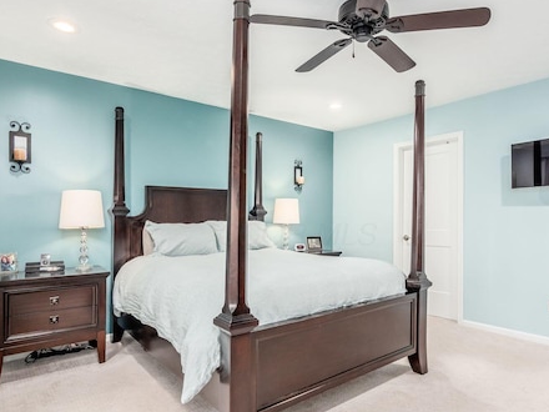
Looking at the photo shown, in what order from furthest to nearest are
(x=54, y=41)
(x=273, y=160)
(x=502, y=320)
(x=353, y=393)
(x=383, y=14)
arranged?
(x=273, y=160)
(x=502, y=320)
(x=54, y=41)
(x=353, y=393)
(x=383, y=14)

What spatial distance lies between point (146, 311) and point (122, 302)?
81 centimetres

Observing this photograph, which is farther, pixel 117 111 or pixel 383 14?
pixel 117 111

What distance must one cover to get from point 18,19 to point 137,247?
2.03 metres

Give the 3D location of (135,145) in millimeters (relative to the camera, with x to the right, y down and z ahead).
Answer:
(-1409, -602, 3948)

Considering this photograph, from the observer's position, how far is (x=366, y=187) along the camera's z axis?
518 cm

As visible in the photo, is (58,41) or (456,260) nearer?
(58,41)

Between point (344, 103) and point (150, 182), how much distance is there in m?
2.32

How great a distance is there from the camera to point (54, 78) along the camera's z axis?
355 centimetres

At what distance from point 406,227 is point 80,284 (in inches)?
147

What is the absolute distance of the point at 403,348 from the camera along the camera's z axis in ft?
8.62

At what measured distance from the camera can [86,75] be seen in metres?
3.66

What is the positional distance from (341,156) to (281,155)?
104 centimetres

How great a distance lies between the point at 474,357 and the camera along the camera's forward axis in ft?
9.86

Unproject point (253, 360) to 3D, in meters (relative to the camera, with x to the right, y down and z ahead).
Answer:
(-0.10, 0.78, 1.81)

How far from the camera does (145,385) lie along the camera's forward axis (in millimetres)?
2663

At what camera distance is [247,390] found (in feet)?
5.73

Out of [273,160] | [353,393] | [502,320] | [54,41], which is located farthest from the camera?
[273,160]

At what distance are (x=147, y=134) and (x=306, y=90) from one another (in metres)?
1.71

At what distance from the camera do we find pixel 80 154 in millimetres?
3634

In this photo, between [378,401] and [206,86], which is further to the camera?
[206,86]

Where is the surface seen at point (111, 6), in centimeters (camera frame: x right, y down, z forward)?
(-101, -124, 250)

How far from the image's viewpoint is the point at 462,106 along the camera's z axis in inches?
163
